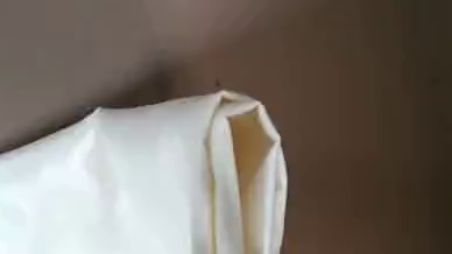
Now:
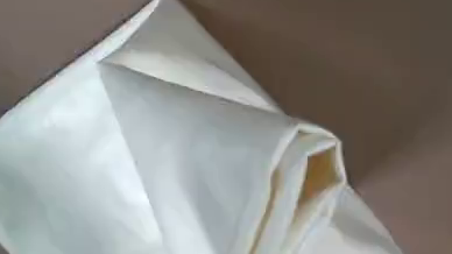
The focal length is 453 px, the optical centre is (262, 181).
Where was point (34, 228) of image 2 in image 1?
out of view
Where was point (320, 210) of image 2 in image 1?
moved
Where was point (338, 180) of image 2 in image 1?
moved
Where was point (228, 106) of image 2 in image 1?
moved
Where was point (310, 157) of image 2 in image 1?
moved
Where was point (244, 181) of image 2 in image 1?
moved
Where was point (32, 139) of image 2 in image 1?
out of view
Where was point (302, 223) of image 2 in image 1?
moved
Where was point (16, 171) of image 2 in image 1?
out of view
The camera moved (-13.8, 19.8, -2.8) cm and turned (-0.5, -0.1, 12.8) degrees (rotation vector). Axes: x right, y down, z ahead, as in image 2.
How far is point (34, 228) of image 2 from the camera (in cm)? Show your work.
In image 1: out of view, so can't triangulate
Depth by eye ≈ 52.9 cm
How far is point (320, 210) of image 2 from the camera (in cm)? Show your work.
In image 1: it moved, so can't triangulate
Depth by eye ≈ 14.7 cm
